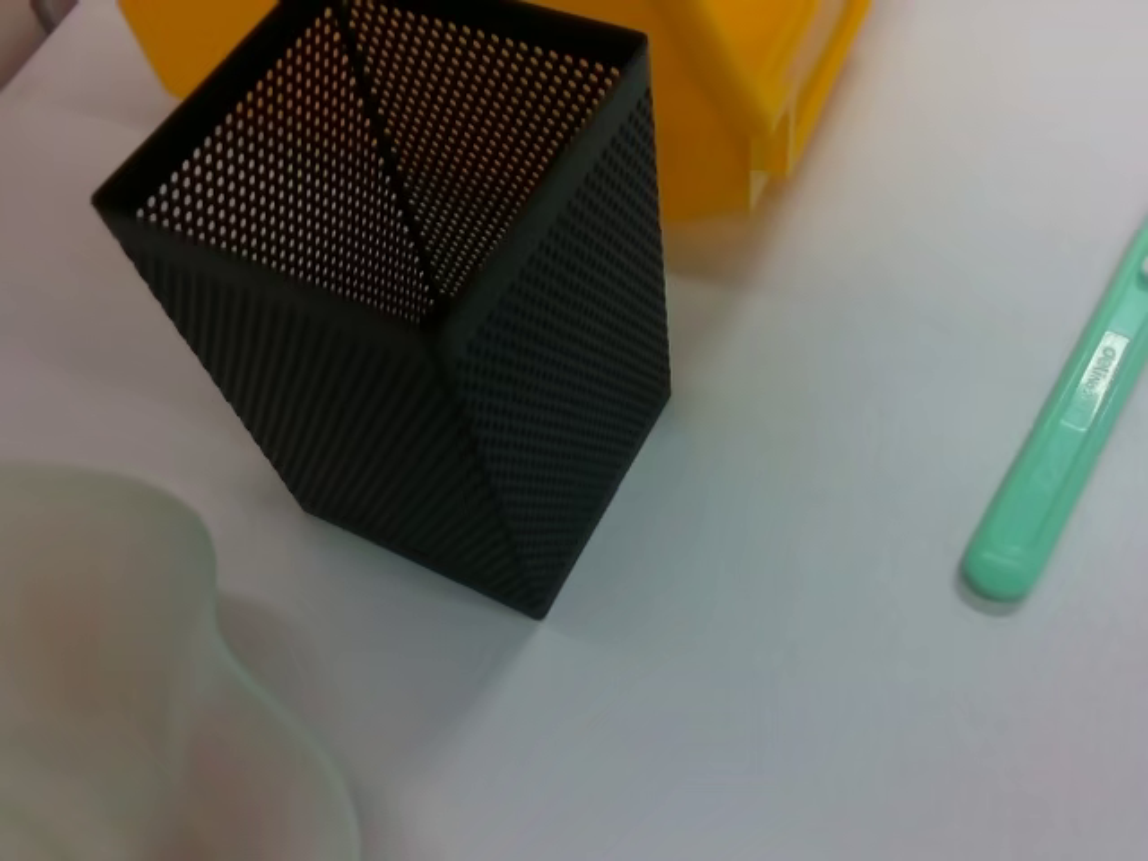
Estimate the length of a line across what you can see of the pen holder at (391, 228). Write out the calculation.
Real span ≈ 12.3 cm
Opposite edges: (161, 127), (668, 364)
Span in the image = √((668 - 161)² + (364 - 127)²) = 560 px
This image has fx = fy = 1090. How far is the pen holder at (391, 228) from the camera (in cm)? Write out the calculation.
Depth = focal length · real span / span in the image = 1090 · 12.3 / 560 = 23.9 cm
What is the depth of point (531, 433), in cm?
20.7
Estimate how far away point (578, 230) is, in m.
0.187
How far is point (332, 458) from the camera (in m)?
0.228
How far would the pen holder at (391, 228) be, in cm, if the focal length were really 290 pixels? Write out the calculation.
Depth = focal length · real span / span in the image = 290 · 12.3 / 560 = 6.4 cm
